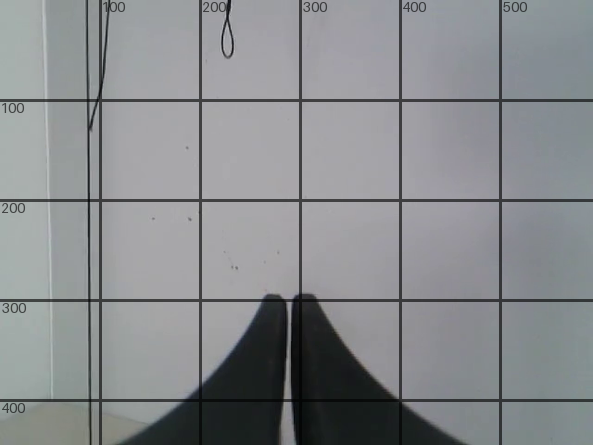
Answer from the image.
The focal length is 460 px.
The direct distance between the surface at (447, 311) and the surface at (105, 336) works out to 21.5 inches.
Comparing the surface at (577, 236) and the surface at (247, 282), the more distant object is the surface at (247, 282).
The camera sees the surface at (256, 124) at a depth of 25.2 inches.
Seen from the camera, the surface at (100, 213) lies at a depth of 29.6 inches.
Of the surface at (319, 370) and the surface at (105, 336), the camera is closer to the surface at (319, 370).
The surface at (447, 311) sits 22.4 inches from the camera.
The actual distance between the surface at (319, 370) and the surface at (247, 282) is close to 23.4 inches.
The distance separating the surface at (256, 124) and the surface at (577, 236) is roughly 16.5 inches.
